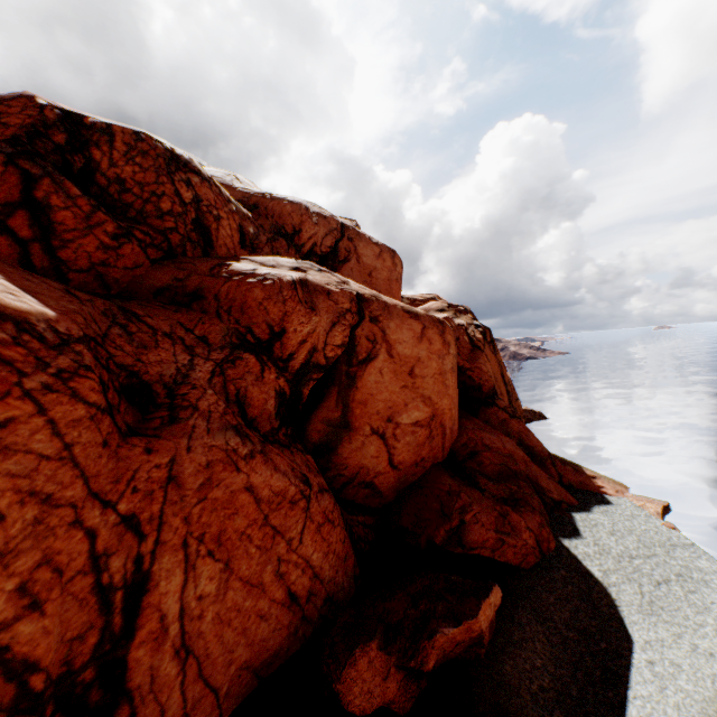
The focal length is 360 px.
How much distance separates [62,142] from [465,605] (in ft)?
70.9

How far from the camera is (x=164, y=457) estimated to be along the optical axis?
9430 mm

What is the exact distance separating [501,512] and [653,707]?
734cm

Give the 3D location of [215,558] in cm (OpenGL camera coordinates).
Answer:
(-387, -542, -971)

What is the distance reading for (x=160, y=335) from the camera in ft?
38.0

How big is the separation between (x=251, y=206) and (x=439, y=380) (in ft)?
64.1

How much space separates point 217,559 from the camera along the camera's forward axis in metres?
9.75

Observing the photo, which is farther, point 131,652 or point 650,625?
point 650,625

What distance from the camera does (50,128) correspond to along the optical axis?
1368 centimetres

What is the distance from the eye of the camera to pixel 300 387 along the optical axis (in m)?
15.1

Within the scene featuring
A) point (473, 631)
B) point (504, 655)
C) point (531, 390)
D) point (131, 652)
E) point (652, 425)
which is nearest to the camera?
point (131, 652)

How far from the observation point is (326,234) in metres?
30.1

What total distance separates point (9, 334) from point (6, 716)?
21.0 ft

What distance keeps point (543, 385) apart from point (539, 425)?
110ft

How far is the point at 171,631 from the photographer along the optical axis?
855cm

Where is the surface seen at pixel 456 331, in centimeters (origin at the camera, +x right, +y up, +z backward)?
(794, 222, -2905)

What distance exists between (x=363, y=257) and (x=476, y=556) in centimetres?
2571

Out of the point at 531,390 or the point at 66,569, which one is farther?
the point at 531,390

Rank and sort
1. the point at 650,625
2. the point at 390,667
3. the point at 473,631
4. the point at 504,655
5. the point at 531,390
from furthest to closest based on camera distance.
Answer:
the point at 531,390 > the point at 650,625 > the point at 504,655 > the point at 473,631 > the point at 390,667

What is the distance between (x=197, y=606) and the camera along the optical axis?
359 inches

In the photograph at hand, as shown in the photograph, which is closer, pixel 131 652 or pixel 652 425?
pixel 131 652

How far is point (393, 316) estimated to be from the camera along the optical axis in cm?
2020

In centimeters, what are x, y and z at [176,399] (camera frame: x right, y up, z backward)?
(-556, -125, -1095)
